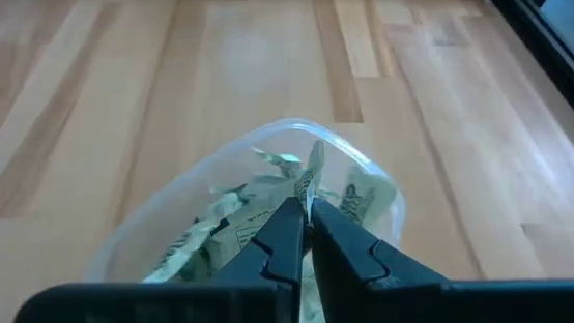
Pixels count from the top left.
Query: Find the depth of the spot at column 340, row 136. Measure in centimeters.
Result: roughly 25.0cm
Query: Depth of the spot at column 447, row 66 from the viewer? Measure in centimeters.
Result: roughly 30.8cm
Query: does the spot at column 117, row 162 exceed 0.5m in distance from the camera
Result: no
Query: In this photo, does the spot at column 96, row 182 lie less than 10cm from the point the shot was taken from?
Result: no
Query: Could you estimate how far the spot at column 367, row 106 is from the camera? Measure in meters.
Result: roughly 0.270m
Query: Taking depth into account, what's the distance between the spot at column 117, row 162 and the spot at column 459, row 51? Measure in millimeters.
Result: roughly 314mm
